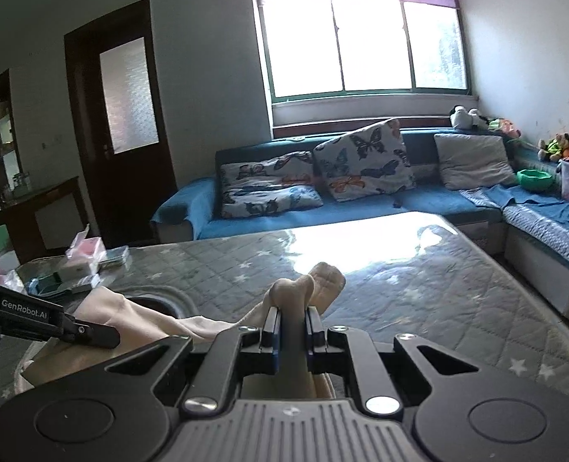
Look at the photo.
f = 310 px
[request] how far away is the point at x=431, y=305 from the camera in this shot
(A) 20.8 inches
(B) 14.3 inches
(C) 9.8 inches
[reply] (B) 14.3 inches
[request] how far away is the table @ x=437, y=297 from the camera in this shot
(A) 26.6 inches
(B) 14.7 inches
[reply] (B) 14.7 inches
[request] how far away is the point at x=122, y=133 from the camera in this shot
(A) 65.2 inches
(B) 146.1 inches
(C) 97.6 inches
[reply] (C) 97.6 inches
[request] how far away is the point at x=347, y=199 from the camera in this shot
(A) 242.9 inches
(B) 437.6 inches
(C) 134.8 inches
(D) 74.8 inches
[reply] (D) 74.8 inches
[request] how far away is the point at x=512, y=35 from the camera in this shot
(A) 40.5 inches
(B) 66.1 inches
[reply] (B) 66.1 inches
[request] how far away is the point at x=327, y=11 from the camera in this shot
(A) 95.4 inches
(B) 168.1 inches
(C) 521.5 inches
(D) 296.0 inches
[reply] (A) 95.4 inches
